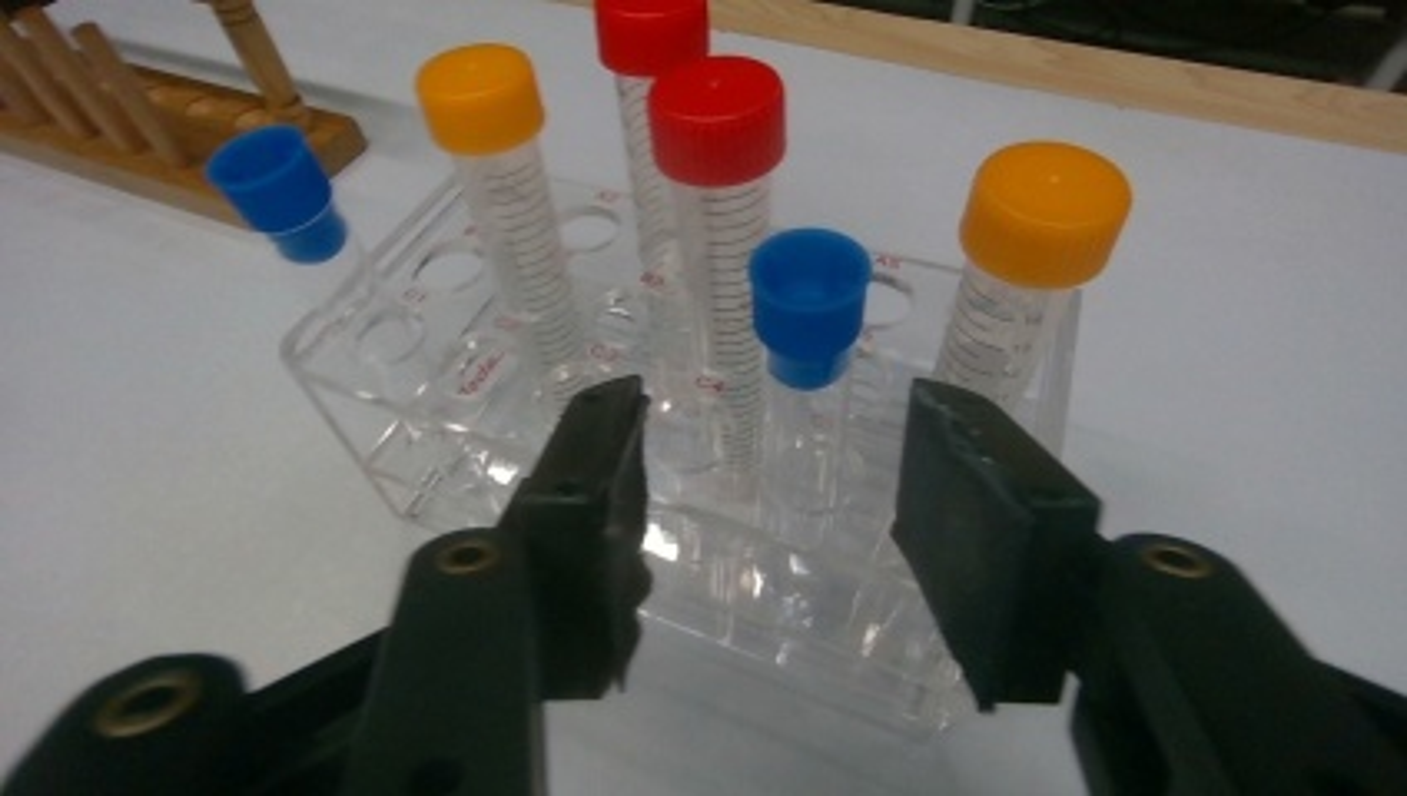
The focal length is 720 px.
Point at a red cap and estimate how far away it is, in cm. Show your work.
Position in the image: (721, 97)
Edge pixels: (653, 126), (782, 117)
Span in the image = √((782 − 653)² + (126 − 117)²) = 129 px
Actual span ≈ 1.9 cm
Distance = focal length × actual span ÷ span in the image = 720 × 1.9 ÷ 129 = 10.6 cm
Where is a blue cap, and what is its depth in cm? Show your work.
Position in the image: (808, 260)
Edge pixels: (811, 230), (811, 389)
Span in the image = 389 − 230 = 159 px
Actual span ≈ 2.2 cm
Distance = focal length × actual span ÷ span in the image = 720 × 2.2 ÷ 159 = 10.0 cm
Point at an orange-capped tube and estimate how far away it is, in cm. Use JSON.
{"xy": [1053, 194], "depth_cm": 9.7}
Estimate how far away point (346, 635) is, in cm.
18.7
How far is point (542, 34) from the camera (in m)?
0.394
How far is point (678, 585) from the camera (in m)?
0.189
